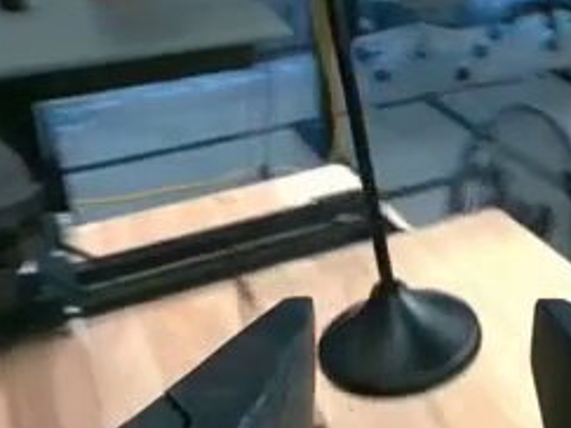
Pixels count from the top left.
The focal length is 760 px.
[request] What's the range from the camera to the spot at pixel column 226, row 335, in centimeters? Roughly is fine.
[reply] 70 cm
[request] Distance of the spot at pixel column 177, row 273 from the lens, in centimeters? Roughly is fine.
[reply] 78 cm
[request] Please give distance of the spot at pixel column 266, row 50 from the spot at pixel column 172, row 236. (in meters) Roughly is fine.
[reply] 0.34 m
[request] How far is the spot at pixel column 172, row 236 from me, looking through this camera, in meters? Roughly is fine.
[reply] 0.86 m
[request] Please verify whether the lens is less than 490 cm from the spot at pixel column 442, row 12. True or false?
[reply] True
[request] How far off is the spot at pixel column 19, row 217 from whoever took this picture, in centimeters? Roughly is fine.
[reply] 69 cm
